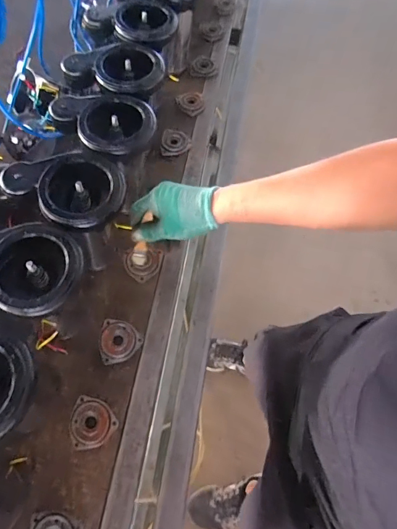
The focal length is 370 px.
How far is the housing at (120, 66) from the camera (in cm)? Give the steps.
Opposite edges: (60, 64), (166, 72)
True span ≈ 18.4 cm
Span in the image = √((166 − 60)² + (72 − 64)²) = 106 px
Depth = focal length × true span ÷ span in the image = 370 × 18.4 ÷ 106 = 64.2 cm
